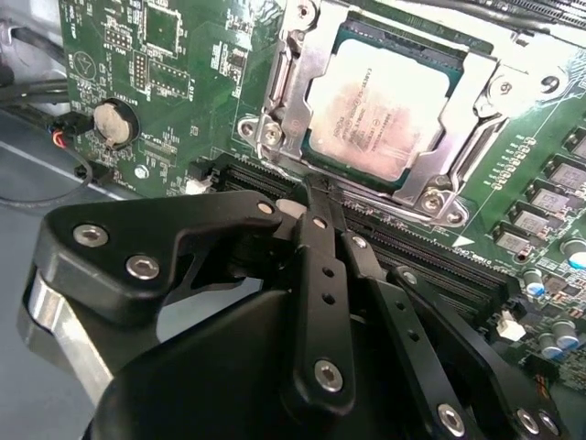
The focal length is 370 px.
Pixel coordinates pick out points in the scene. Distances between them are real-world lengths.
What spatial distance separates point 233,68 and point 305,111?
0.115 ft

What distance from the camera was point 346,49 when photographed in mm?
121

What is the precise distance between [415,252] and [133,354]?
128 millimetres

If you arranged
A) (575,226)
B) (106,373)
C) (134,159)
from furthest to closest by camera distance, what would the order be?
(134,159) > (575,226) > (106,373)

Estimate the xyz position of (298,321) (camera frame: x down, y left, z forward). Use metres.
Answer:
(0.021, -0.002, 0.073)

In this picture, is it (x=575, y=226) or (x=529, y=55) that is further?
(x=575, y=226)

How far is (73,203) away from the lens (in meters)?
0.19

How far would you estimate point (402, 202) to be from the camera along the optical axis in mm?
145

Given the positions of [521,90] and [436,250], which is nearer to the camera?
[521,90]

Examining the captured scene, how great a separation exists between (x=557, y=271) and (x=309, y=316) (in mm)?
127

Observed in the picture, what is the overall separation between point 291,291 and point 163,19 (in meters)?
0.12

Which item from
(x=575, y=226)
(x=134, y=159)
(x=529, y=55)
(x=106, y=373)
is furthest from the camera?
(x=134, y=159)

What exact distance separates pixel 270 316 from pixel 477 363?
0.06 m

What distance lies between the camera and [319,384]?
0.06 meters

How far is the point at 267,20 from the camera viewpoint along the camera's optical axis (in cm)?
13.1

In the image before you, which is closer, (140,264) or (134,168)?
(140,264)

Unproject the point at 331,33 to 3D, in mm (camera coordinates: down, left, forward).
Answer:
(-61, -14, 120)

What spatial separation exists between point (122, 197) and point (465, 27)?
0.580 ft

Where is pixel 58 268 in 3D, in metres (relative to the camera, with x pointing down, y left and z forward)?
(0.009, 0.042, 0.065)

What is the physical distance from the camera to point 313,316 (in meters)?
0.07

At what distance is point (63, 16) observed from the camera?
0.16 meters

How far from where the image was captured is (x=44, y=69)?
196 mm

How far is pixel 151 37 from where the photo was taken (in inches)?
5.86
